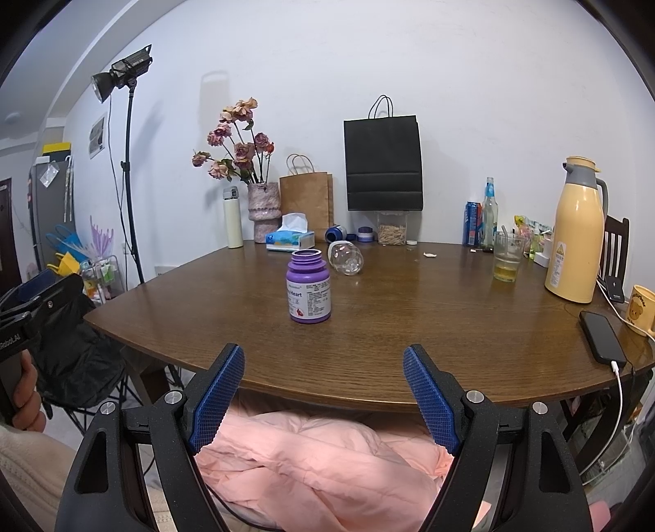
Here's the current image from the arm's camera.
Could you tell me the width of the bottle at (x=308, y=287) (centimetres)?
I'd say 6cm.
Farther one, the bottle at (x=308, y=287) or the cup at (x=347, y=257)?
That's the cup.
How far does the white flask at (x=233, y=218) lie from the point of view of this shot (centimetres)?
91cm, roughly.
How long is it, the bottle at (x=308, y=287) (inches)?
Somewhere around 4in.
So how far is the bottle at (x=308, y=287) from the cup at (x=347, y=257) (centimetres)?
Roughly 23cm.
